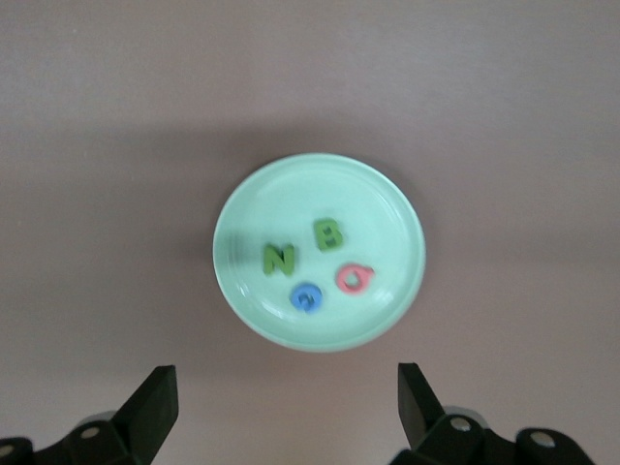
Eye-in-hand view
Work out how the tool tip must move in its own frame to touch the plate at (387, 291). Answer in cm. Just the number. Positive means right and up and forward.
[+8.9, -2.2, +21.2]

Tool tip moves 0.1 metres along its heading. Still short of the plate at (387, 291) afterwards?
yes

